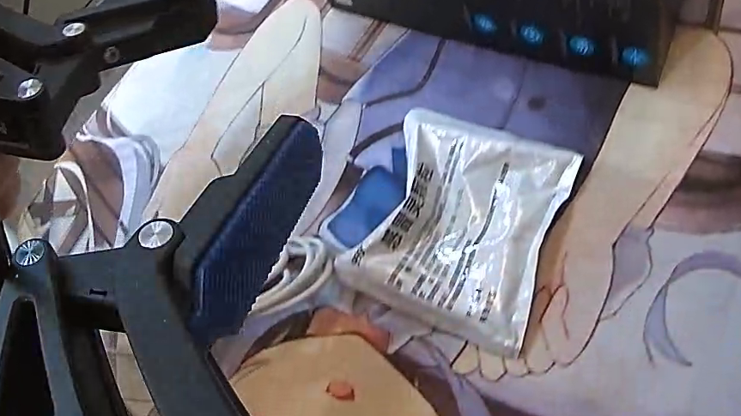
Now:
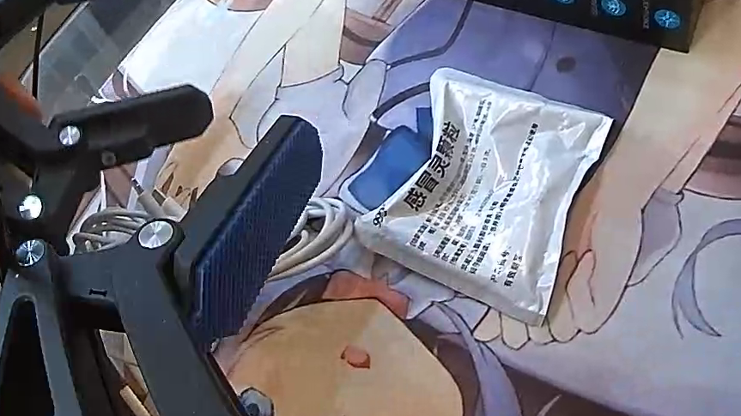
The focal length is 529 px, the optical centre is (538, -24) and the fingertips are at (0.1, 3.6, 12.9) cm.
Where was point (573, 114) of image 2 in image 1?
[543, 152]
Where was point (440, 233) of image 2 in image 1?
[416, 271]
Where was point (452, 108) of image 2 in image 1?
[426, 149]
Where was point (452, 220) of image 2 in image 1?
[428, 259]
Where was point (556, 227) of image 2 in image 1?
[529, 264]
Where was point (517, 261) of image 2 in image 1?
[491, 297]
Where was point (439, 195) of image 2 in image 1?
[415, 234]
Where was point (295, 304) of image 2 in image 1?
[281, 339]
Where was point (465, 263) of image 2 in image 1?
[442, 300]
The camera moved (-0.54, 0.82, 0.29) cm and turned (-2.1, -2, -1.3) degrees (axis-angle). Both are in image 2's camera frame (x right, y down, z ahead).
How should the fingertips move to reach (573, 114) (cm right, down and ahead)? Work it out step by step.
Same point in image 1: (543, 152)
Lens distortion: too large to triangulate
Depth by eye ~ 18.4 cm
Right of the camera = (x - centre x) * depth / focal length = (573 - 538) * 18.4 / 529 = 1.2 cm
Down from the camera = (y - centre y) * depth / focal length = (114 - (-24)) * 18.4 / 529 = 4.8 cm
From the fingertips = (right, down, depth) - fingertips = (1.2, 4.8, 18.4) - (0.1, 3.6, 12.9) = (1.1, 1.2, 5.5) cm
Would the fingertips close on that exact spot? no
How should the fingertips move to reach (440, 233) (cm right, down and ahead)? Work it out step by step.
Same point in image 1: (416, 271)
Lens distortion: too large to triangulate
Depth by eye ~ 15.3 cm
Right of the camera ~ -3.2 cm
Down from the camera ~ 8.3 cm
From the fingertips = (right, down, depth) - fingertips = (-3.2, 8.3, 15.3) - (0.1, 3.6, 12.9) = (-3.3, 4.7, 2.4) cm
Would the fingertips close on that exact spot? no
